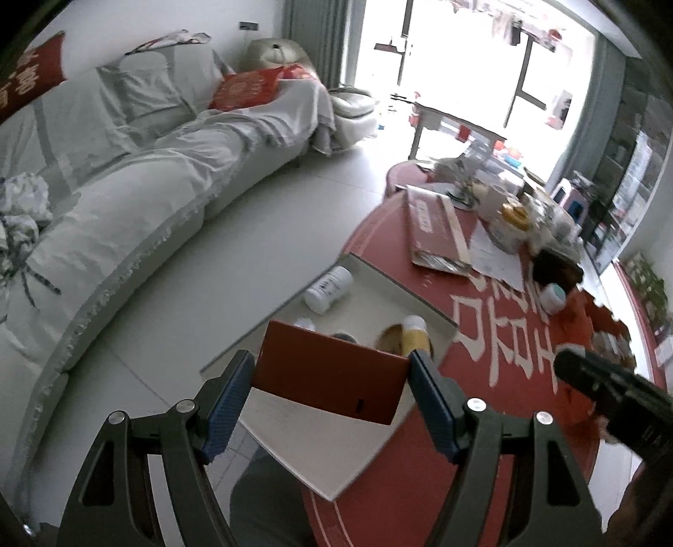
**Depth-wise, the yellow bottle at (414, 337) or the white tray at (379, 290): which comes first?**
the yellow bottle

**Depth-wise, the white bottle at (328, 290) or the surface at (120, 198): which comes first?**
the white bottle at (328, 290)

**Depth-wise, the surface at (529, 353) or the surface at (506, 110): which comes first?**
the surface at (529, 353)

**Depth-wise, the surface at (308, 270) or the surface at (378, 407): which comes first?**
the surface at (378, 407)

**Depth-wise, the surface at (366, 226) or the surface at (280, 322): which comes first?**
the surface at (280, 322)

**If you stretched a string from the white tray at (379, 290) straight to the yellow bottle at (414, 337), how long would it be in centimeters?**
12 centimeters

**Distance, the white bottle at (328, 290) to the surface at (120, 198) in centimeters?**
67 centimeters

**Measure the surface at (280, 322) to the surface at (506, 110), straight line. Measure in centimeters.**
438 centimeters

